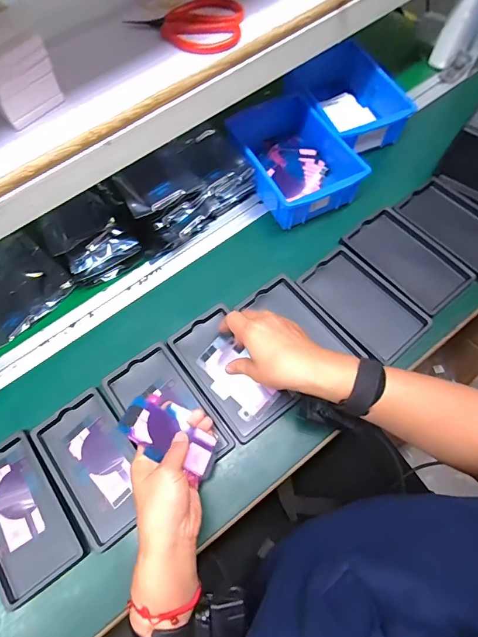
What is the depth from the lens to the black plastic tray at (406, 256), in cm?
53.3
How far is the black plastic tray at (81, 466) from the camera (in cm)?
44.3
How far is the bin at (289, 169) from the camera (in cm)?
57.7
